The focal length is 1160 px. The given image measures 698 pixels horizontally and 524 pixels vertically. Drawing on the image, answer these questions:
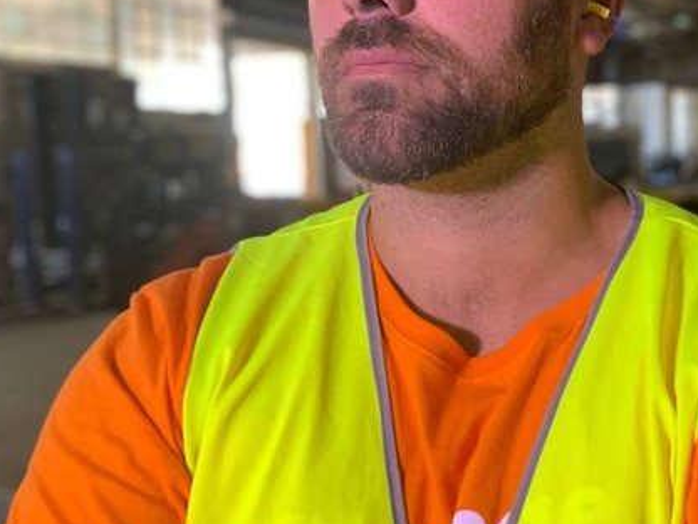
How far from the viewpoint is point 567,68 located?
3.81 feet

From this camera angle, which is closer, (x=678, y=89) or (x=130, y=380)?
(x=130, y=380)

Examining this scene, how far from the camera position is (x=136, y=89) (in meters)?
5.67

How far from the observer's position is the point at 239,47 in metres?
3.71

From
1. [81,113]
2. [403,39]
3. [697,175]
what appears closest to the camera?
[403,39]

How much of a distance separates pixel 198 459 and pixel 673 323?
46 centimetres

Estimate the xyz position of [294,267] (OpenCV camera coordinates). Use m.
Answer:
(-0.06, 0.01, 1.22)

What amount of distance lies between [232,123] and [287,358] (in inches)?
122

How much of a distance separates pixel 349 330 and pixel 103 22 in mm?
4128

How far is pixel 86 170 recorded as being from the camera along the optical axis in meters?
6.97

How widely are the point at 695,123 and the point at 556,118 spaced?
1600cm

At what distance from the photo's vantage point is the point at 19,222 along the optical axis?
24.7ft

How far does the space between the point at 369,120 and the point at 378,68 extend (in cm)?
5

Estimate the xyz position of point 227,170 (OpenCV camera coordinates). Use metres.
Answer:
(-0.44, -0.34, 4.34)

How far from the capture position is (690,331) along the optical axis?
106 centimetres

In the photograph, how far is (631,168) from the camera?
1056 cm

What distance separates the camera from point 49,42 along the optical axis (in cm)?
607

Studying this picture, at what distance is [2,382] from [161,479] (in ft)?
14.8

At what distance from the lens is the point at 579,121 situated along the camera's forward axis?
1230 mm

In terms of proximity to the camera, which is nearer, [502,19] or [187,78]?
[502,19]

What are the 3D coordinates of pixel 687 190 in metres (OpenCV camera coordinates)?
(2.46, -0.52, 8.24)

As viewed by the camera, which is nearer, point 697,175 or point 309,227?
point 309,227

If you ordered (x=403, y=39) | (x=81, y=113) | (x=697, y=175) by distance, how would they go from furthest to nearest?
(x=697, y=175), (x=81, y=113), (x=403, y=39)
